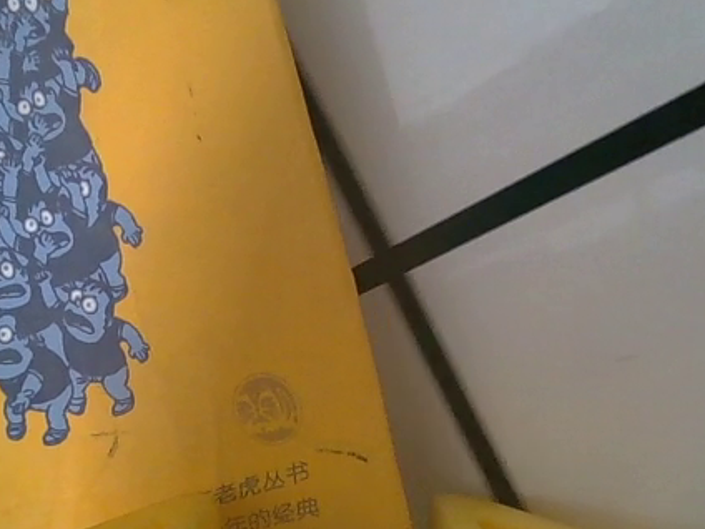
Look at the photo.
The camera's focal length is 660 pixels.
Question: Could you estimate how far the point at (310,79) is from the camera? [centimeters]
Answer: 9.3 cm

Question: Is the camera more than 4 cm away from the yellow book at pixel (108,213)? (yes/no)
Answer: yes

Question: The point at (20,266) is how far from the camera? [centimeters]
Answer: 9.1 cm

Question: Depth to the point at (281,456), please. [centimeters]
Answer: 8.3 cm

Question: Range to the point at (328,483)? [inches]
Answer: 3.2 in

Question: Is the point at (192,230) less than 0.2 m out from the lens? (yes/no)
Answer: yes

